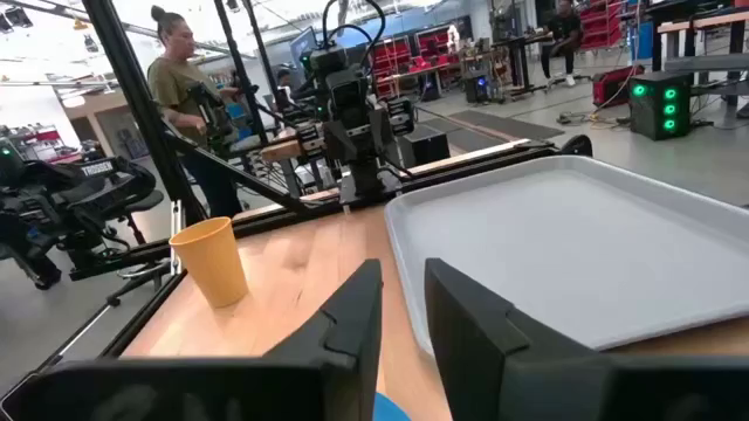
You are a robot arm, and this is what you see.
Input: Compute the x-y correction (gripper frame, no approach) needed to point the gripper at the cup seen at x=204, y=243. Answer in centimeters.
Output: 22.4 cm left and 15.0 cm down
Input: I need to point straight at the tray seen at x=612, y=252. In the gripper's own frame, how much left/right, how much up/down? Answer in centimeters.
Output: 24.7 cm right and 12.9 cm down
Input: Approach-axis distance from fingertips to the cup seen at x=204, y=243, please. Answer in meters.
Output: ~0.334 m
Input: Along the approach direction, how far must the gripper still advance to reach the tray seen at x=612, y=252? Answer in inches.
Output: ~10.7 in
